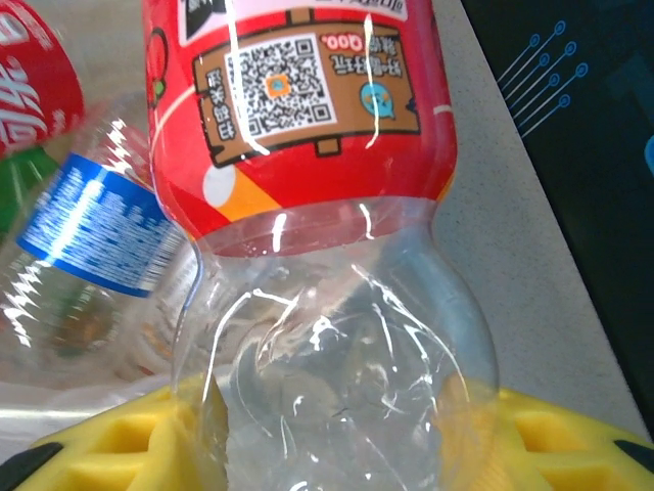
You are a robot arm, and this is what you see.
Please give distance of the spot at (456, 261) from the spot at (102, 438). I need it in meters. Around 0.508 meters.
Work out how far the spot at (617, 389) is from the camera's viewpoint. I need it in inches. It's roughly 20.4 inches from the lens.
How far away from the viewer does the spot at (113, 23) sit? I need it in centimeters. I'd say 51.4 centimeters.
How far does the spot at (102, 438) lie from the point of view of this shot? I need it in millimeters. Estimated at 65 millimeters.
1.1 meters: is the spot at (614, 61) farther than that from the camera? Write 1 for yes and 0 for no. 0
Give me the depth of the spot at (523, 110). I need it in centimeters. Its depth is about 62.8 centimeters.
